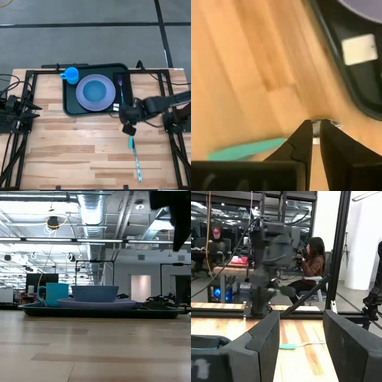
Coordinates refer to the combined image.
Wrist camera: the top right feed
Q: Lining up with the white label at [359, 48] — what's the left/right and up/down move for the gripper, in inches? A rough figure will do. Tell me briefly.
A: 3 inches right and 1 inch up, roughly.
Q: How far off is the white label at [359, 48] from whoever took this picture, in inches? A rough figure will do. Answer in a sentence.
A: The camera is 9 inches from the white label at [359, 48].
